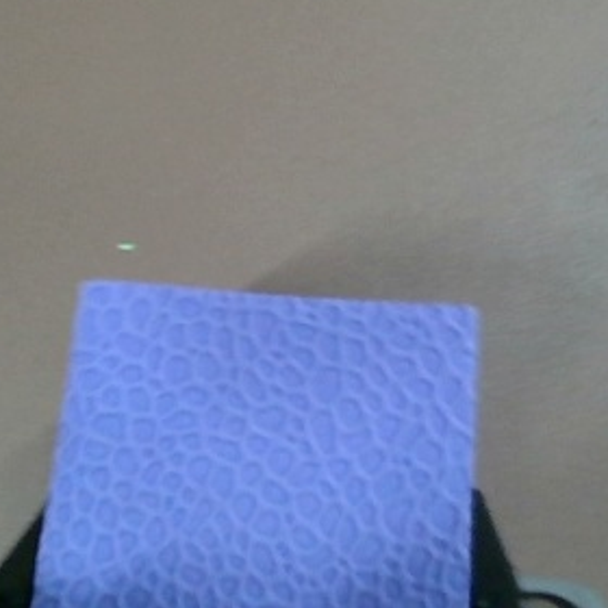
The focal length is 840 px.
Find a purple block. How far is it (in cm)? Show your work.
Position in the image: (257, 552)
Opposite edges: (50, 497), (470, 527)
Size in pixels = √((470 - 50)² + (527 - 497)²) = 421 px
Real size ≈ 5.9 cm
Distance from the camera = focal length · real size / size in pixels = 840 · 5.9 / 421 = 11.8 cm
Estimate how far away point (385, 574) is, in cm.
11.5
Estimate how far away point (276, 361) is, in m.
0.122
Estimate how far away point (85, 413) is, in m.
0.120
